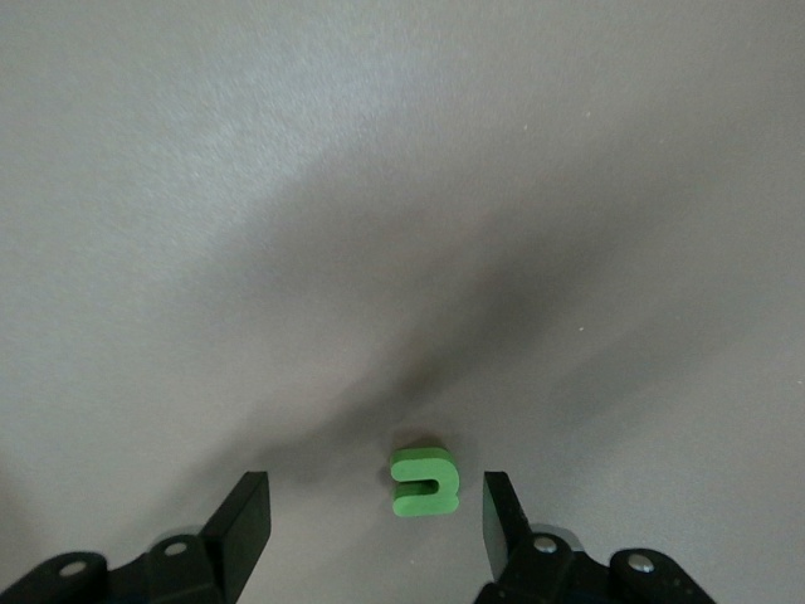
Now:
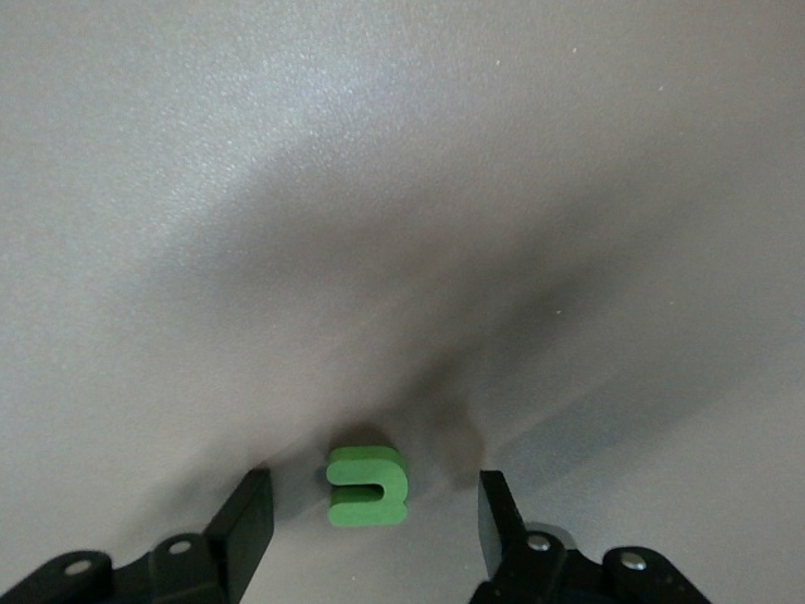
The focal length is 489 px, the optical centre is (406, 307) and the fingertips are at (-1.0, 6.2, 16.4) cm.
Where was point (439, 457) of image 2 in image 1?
[483, 455]
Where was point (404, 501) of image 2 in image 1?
[456, 493]
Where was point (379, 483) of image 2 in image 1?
[434, 478]
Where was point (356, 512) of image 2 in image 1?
[416, 504]
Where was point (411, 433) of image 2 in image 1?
[458, 434]
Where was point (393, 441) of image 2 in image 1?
[443, 442]
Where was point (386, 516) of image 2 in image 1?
[441, 507]
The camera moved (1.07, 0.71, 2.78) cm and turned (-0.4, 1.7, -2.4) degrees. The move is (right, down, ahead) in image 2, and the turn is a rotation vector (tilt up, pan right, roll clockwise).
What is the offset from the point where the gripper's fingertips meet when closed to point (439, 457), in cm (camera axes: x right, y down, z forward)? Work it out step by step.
Same point in image 1: (483, 455)
Lens distortion: small
With the camera's turn undone = (483, 455) rotated by (0.4, -1.7, 2.4) degrees = (462, 453)
Parallax in x = 462 - 439 = 23 px
Pixels from centre = 462 - 406 = 56 px
Depth = (focal length * move right - pixels from centre * move ahead) / parallax = (489 * 1.07 - 56 * 2.78) / 23 = (523.23 - 155.68) / 23 = 367.55 / 23 = 16.0 cm
Right of the camera = (x - centre x) * depth / focal length = (439 - 406) * 16.0 / 489 = 1.1 cm
Down from the camera = (y - centre y) * depth / focal length = (457 - 307) * 16.0 / 489 = 4.9 cm
From the fingertips = (right, down, depth) - fingertips = (1.1, 4.9, 16.0) - (-1.0, 6.2, 16.4) = (2.1, -1.3, -0.4) cm
If I closed now, would that point be between the fingertips? maybe
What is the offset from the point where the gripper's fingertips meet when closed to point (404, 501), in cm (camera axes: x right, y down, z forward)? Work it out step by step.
Same point in image 1: (456, 493)
Lens distortion: small
With the camera's turn undone = (456, 493) rotated by (0.4, -1.7, 2.4) degrees = (434, 490)
Parallax in x = 434 - 404 = 30 px
Pixels from centre = 434 - 406 = 28 px
Depth = (focal length * move right - pixels from centre * move ahead) / parallax = (489 * 1.07 - 28 * 2.78) / 30 = (523.23 - 77.84) / 30 = 445.39 / 30 = 14.8 cm
Right of the camera = (x - centre x) * depth / focal length = (404 - 406) * 14.8 / 489 = -0.1 cm
Down from the camera = (y - centre y) * depth / focal length = (501 - 307) * 14.8 / 489 = 5.9 cm
From the fingertips = (right, down, depth) - fingertips = (-0.1, 5.9, 14.8) - (-1.0, 6.2, 16.4) = (0.9, -0.3, -1.6) cm
If I closed now, would that point be between the fingertips? yes
